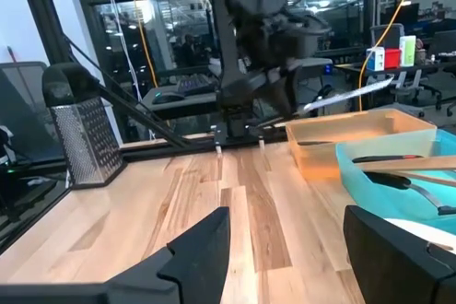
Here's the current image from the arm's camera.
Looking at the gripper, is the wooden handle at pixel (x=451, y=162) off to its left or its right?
right
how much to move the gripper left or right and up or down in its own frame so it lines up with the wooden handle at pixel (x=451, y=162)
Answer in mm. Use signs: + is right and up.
[201, -59]
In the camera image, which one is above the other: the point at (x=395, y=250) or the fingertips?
the fingertips
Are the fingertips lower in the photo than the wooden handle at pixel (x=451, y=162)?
yes
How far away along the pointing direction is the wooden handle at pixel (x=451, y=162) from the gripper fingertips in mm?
224
